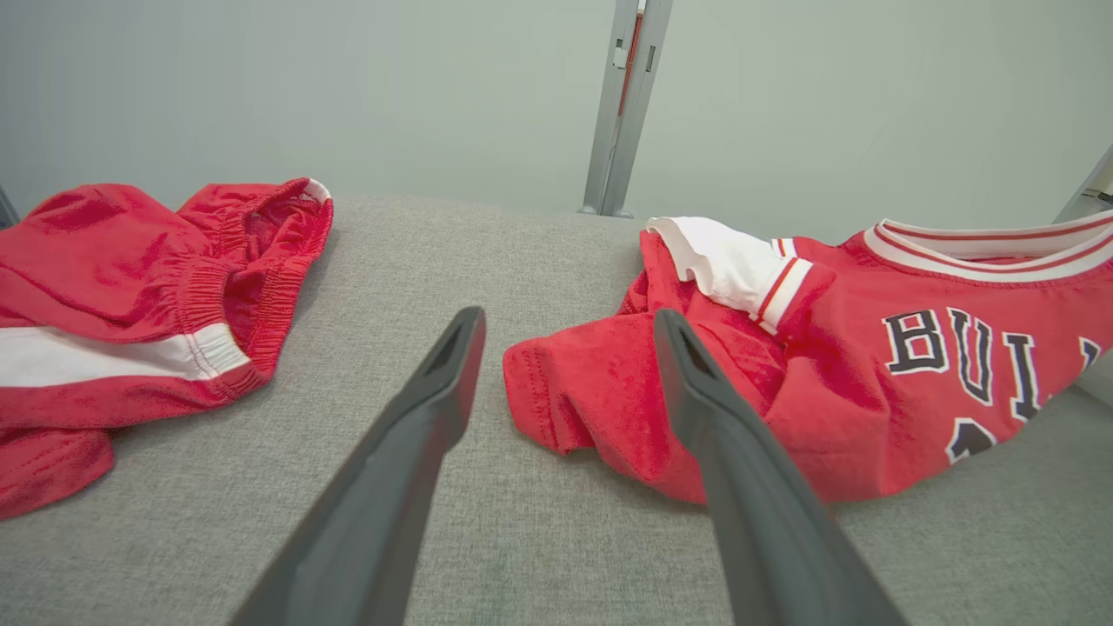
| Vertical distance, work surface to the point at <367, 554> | 4.3 inches |
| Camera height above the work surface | 6.8 inches |
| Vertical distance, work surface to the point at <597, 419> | 1.2 inches |
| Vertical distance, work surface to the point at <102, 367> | 1.2 inches |
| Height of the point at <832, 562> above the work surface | 4.7 inches |
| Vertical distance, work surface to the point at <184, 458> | 0.0 inches |
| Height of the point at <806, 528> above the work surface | 4.7 inches |
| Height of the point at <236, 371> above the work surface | 0.8 inches |
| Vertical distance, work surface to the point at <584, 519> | 0.0 inches |
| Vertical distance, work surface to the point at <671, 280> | 0.8 inches |
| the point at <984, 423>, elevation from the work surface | 1.6 inches |
